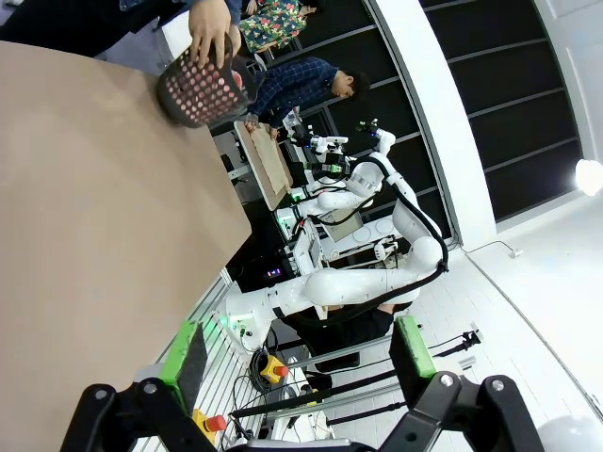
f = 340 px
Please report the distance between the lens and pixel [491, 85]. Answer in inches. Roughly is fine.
I'd say 156 inches.
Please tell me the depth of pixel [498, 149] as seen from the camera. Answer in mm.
The camera is 4240 millimeters from pixel [498, 149].
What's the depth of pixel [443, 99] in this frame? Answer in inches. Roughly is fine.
Maybe 163 inches.
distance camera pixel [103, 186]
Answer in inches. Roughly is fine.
That's 21 inches.
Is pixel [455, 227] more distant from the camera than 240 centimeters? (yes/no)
yes
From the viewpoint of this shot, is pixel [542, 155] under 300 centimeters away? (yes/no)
no
